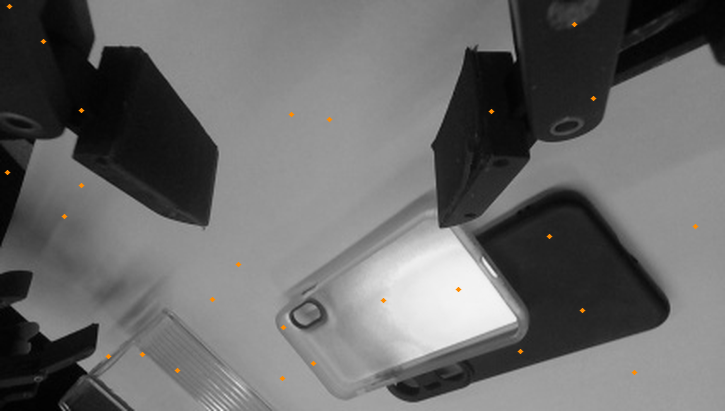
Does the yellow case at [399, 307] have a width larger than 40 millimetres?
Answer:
yes
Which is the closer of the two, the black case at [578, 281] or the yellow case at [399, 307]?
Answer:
black case
